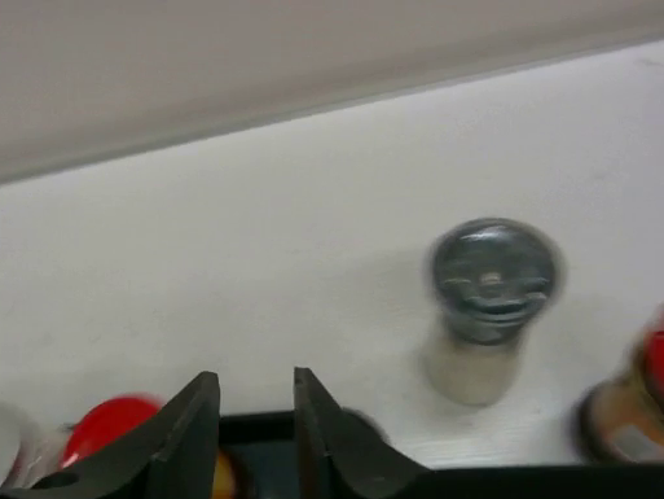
the silvery-lidded jar at 493,268 distance along gripper axis:
97 mm
distance from fingertips to the red-lidded jar at 630,417:
206 mm
lateral gap to the silvery-lidded jar at 493,268:
115 mm to the right
